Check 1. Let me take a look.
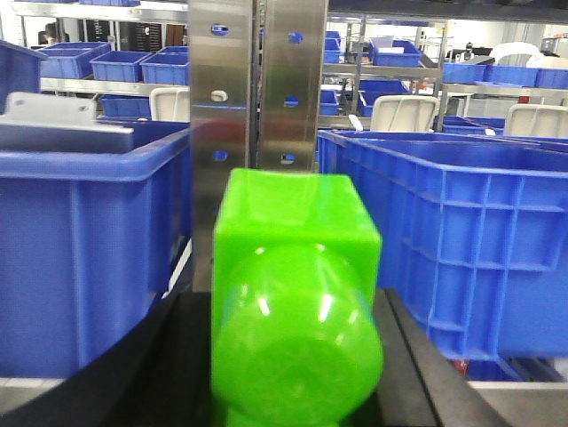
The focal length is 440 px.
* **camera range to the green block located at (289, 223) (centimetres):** 9
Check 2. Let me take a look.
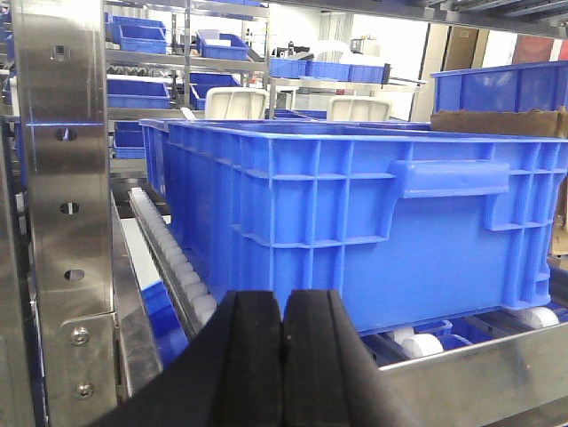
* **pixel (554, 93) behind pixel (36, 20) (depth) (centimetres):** 78
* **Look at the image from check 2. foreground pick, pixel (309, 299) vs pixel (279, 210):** pixel (309, 299)
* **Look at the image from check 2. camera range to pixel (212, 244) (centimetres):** 40
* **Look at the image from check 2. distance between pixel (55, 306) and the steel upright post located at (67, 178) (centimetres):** 10
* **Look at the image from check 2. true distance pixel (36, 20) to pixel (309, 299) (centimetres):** 24
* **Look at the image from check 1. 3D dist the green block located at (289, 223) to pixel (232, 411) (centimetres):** 4
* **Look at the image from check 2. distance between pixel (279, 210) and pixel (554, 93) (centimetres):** 101
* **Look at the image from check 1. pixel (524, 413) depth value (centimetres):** 32
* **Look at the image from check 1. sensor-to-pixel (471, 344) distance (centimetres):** 37
